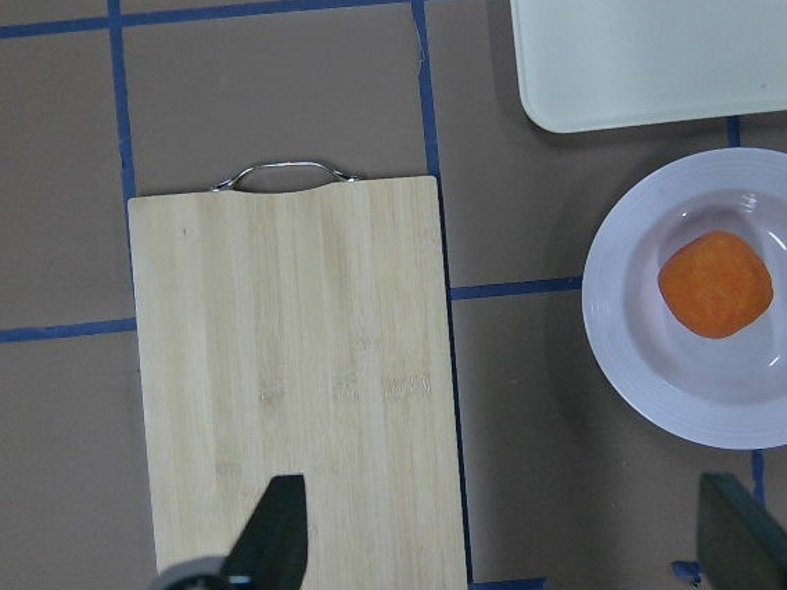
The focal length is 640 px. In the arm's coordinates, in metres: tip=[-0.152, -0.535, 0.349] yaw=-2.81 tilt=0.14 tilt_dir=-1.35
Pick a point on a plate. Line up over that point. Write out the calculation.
Plate: pixel (762, 388)
Spot straight below the gripper: (460, 344)
Error right in the image ≈ 0.236 m
Error up in the image ≈ -0.038 m
Image right, in the arm's axes = (cos(yaw), sin(yaw)) = (cos(-2.81), sin(-2.81)) = (-0.946, -0.326)
Image up, in the arm's axes = (-sin(yaw), cos(yaw)) = (0.326, -0.946)
Move = error right * image right + error up * image up = 0.236 * (-0.946, -0.326) + (-0.038) * (0.326, -0.946) = (-0.236, -0.041) m
New position = tip + move = (-0.152, -0.535) + (-0.236, -0.041) = (-0.388, -0.576) m
Length of the move = sqrt((-0.236)^2 + (-0.041)^2) = 0.240 m
Lined up already (within 0.02 m)? 0.240 >= 0.02, so no
